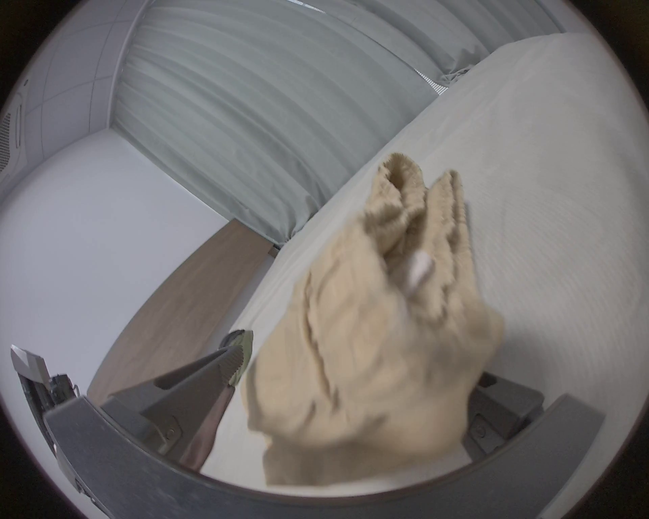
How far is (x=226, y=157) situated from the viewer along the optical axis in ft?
3.271

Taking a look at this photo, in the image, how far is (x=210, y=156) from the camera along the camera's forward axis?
100.0 centimetres

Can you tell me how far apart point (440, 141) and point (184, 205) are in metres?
1.589

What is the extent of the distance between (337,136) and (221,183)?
2.912ft

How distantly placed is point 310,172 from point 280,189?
231 mm

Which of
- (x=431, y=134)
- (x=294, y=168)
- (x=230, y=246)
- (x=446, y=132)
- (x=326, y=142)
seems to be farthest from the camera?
(x=230, y=246)

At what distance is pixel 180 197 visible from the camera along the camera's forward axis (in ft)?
3.698

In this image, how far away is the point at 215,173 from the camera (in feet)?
3.542

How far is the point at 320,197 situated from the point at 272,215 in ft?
1.269

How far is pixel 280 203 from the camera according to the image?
1161mm

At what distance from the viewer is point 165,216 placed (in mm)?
985

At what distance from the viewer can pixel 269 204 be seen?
118.9cm

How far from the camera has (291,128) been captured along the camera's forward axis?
2.734 feet

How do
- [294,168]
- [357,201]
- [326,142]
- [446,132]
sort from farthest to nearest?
[294,168] → [326,142] → [357,201] → [446,132]

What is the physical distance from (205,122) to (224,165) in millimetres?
333

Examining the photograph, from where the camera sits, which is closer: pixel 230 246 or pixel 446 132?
pixel 446 132

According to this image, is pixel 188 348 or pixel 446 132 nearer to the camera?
pixel 446 132

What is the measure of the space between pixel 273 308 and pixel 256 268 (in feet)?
2.678

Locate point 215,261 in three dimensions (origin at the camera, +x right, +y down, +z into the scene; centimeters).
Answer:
(-70.0, 1.1, 102.4)

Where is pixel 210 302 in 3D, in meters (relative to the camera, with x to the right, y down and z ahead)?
(-0.644, 0.244, 0.875)

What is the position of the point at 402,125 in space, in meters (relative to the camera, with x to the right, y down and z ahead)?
(0.404, -0.691, 0.714)

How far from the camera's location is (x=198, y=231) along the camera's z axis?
3.622 feet

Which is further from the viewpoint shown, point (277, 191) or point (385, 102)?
point (277, 191)
